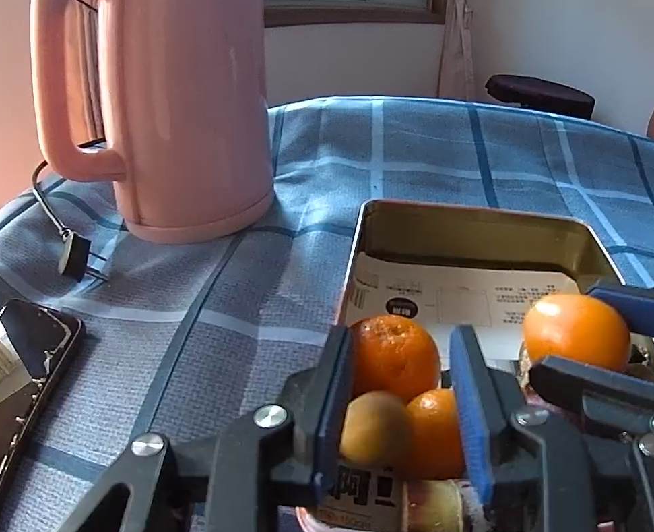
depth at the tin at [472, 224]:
0.250 m
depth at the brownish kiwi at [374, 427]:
0.122 m
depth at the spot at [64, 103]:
0.211 m
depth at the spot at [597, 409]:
0.090 m
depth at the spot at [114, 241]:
0.297 m
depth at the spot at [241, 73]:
0.277 m
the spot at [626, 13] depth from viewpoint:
1.543 m
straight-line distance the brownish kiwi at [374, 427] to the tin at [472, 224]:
0.169 m
